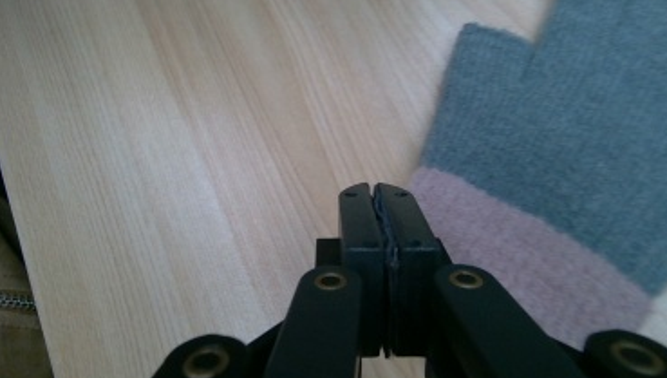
Operator: So how far away from us is the glove at 581,141 in this picture? In millimetres, please.
Robot: 142 millimeters
Operator: I wonder if the spot at pixel 505,263 is further away from the camera than the spot at pixel 38,277. Reply YES or NO.
Robot: NO
Operator: Tell me how far into the scene the spot at pixel 73,243 sits, measured from the camera. In millimetres, please.
Robot: 162 millimeters
Operator: Compared with the spot at pixel 344,91, is the spot at pixel 499,252 farther from the camera? Reply YES or NO.
Robot: NO
Operator: From the spot at pixel 344,91, how far is the glove at 581,141? In millimetres, please.
Robot: 92 millimeters
Operator: If you measured straight from the spot at pixel 208,179 to the spot at pixel 499,252 with a ruler, what would you get? In millimetres, please.
Robot: 114 millimeters
Operator: Tell me the distance between the camera and the spot at pixel 208,179. In millimetres, please.
Robot: 161 millimeters
Operator: Say the depth of the spot at pixel 642,292. In millimetres, please.
Robot: 131 millimeters
